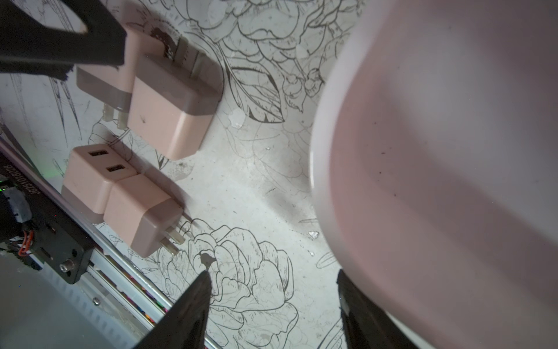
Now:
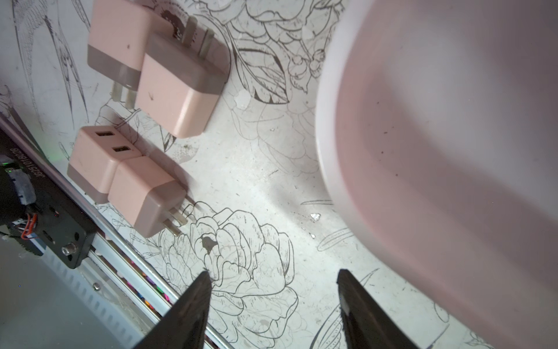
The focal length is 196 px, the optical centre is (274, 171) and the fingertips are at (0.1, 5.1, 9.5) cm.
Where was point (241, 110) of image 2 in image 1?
[236, 129]
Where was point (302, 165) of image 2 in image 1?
[299, 184]
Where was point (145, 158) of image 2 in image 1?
[140, 177]
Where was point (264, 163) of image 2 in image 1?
[261, 181]
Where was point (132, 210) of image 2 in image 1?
[128, 230]
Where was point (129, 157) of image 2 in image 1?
[124, 176]
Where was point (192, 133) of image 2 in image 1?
[186, 154]
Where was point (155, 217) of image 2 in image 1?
[152, 238]
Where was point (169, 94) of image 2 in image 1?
[161, 118]
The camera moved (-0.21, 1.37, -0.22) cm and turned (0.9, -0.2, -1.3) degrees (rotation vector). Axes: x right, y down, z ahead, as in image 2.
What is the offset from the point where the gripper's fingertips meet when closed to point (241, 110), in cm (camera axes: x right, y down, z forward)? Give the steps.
Same point in image 1: (236, 129)
Lens distortion: small
Without the rotation = (236, 129) rotated by (-0.9, 0.2, 1.3) degrees = (238, 131)
Shift in y = 131 - 110 = 21 px
Pixels from centre = 131 - 171 = -40 px
Depth = (focal length × move down - pixels from centre × move ahead) / shift = (196 × 1.37 - (-40) × (-0.22)) / 21 = (268.52 - 8.8) / 21 = 259.72 / 21 = 12.4 cm
Right of the camera ≈ -2.1 cm
Down from the camera ≈ -3.6 cm
Offset = (right, down, depth) - fingertips = (-2.1, -3.6, 12.4) - (0.1, 5.1, 9.5) = (-2.2, -8.7, 2.9) cm
Between the fingers? no
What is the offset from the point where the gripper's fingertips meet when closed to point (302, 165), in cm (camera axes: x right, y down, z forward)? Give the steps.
Same point in image 1: (299, 184)
Lens distortion: small
Without the rotation = (299, 184) rotated by (-0.9, 0.2, 1.3) degrees = (299, 188)
Shift in y = 188 - 165 = 23 px
Pixels from centre = 188 - 171 = 17 px
Depth = (focal length × move down - pixels from centre × move ahead) / shift = (196 × 1.37 - 17 × (-0.22)) / 23 = (268.52 - (-3.74)) / 23 = 272.26 / 23 = 11.8 cm
Right of the camera = (x - centre x) × depth / focal length = (302 - 274) × 11.8 / 196 = 1.7 cm
Down from the camera = (y - centre y) × depth / focal length = (165 - 171) × 11.8 / 196 = -0.4 cm
Offset = (right, down, depth) - fingertips = (1.7, -0.4, 11.8) - (0.1, 5.1, 9.5) = (1.6, -5.5, 2.3) cm
Between the fingers? no
